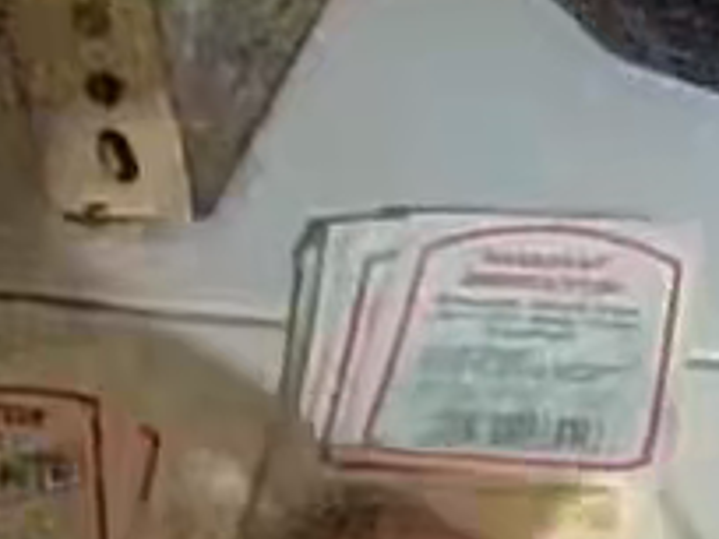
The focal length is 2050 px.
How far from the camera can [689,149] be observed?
0.603 meters

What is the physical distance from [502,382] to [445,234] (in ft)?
0.150

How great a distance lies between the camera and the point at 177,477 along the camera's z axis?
39.8cm

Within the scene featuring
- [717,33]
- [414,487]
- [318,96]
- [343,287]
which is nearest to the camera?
[414,487]

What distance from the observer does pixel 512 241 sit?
0.428 metres

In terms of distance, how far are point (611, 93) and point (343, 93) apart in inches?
3.21

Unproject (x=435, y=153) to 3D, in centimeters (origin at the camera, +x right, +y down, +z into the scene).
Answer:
(2.2, -3.3, 58.8)

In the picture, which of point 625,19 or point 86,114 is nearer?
point 86,114

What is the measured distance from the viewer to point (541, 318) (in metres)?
0.410

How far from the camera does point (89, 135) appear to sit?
1.492 ft

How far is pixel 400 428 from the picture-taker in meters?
0.388

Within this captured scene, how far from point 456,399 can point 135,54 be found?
0.347 ft

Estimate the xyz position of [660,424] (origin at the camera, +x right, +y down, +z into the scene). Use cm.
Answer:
(5.6, 2.9, 38.2)

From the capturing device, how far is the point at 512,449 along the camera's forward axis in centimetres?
38.2

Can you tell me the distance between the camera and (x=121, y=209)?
18.15 inches

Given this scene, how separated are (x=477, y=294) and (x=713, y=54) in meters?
0.105

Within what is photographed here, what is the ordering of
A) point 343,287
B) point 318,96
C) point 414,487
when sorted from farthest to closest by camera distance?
point 318,96 > point 343,287 > point 414,487

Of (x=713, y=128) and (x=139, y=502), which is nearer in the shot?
(x=139, y=502)

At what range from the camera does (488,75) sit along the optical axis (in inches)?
23.21

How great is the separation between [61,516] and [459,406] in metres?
0.077

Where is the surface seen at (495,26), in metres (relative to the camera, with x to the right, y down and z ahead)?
(0.039, -0.070, 0.588)

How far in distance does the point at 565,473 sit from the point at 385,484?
0.033 metres

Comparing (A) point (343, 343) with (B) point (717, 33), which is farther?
(B) point (717, 33)
